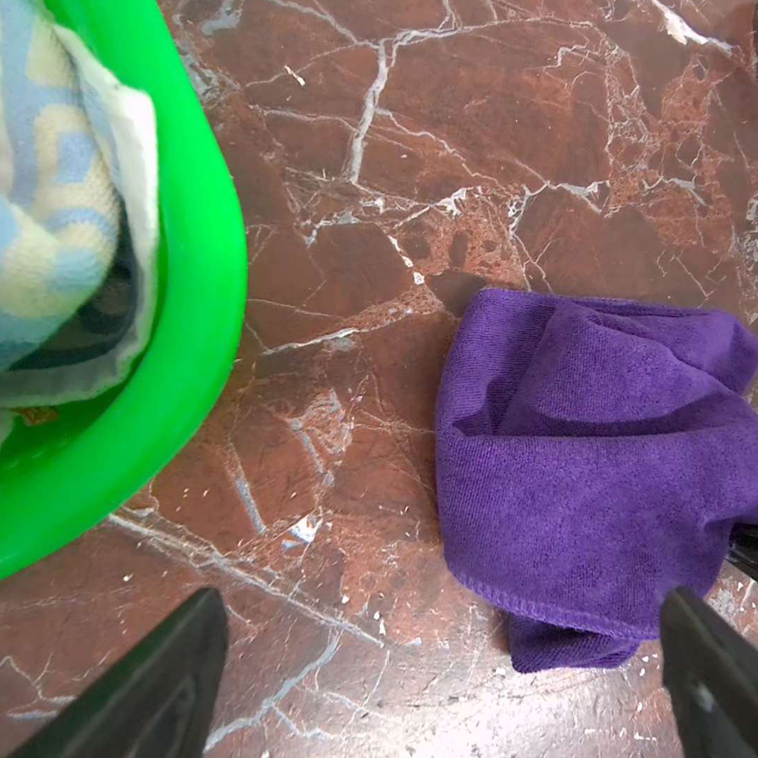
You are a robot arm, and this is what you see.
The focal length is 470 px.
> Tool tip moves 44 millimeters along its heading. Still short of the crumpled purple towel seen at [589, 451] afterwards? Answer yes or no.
Yes.
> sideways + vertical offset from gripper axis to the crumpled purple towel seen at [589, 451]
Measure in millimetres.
Right 64 millimeters, then down 41 millimeters.
